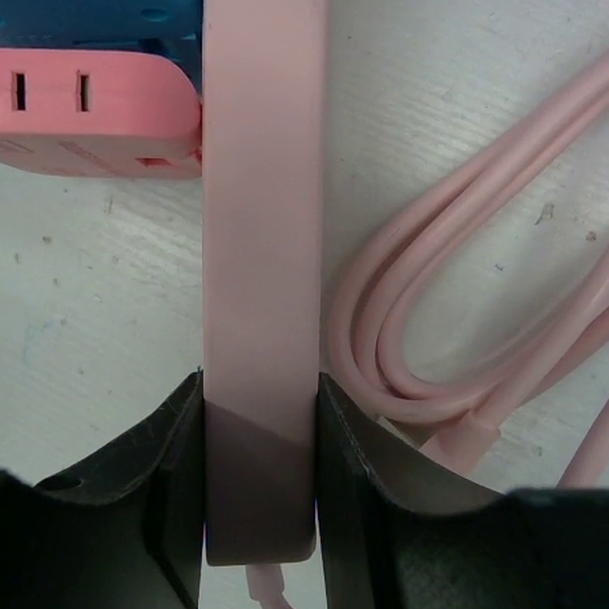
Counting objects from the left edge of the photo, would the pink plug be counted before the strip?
yes
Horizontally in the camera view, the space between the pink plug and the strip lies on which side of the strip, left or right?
left
